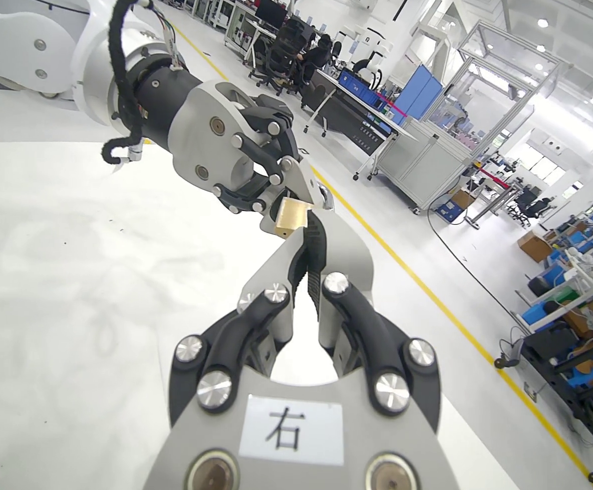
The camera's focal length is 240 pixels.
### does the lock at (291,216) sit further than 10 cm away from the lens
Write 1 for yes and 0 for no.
1

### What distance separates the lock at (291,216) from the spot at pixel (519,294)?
397.5 cm or so.

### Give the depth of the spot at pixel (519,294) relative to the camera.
288.7 cm from the camera.

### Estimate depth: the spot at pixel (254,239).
43.5 cm, roughly.

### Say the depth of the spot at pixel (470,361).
The depth is 162.8 cm.

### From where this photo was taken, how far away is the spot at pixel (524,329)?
About 230.8 cm.

